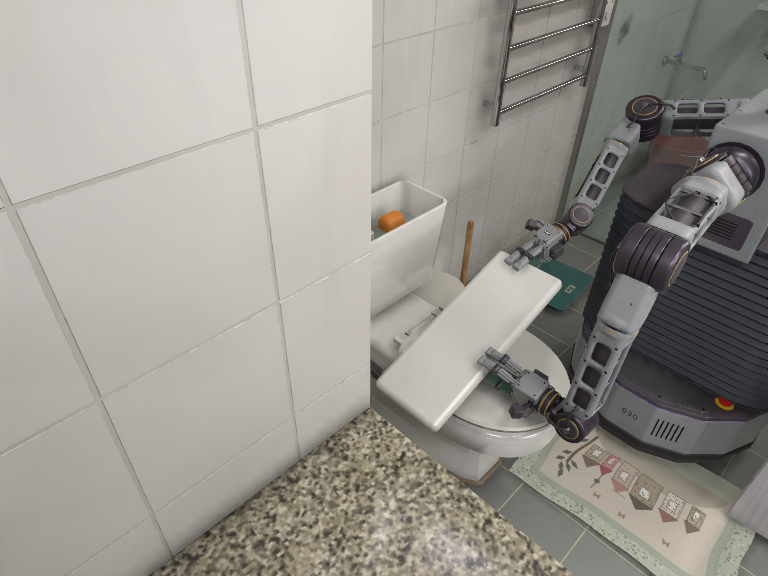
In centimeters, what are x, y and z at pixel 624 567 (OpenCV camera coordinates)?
(62.0, 72.0, 142.5)

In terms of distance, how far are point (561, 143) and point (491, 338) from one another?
4.477 feet

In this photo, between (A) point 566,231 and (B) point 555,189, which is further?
(B) point 555,189

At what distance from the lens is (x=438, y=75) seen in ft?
5.242

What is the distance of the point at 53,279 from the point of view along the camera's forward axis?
415mm

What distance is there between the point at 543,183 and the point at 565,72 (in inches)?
19.00

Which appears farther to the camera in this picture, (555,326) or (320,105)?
(555,326)

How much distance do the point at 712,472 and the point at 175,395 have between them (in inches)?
65.29

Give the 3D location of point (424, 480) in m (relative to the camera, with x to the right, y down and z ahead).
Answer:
(0.056, 0.266, 0.766)

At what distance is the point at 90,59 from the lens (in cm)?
36.5

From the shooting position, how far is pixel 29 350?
427mm

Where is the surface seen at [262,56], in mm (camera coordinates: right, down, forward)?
(-100, -190, 454)

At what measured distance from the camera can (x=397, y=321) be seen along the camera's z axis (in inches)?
62.89

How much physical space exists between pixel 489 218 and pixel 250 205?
180.5cm

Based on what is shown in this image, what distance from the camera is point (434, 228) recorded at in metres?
1.597

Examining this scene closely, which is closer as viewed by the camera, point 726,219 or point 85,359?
point 85,359

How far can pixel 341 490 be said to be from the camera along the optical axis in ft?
2.465

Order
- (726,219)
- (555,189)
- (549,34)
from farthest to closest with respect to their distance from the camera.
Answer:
(555,189)
(549,34)
(726,219)

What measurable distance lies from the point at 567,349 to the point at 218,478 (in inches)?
64.02

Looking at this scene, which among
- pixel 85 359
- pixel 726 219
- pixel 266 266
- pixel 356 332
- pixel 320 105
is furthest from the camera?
pixel 726 219

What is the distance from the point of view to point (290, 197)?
0.547 meters

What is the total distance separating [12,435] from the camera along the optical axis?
449mm

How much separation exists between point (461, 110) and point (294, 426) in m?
1.311
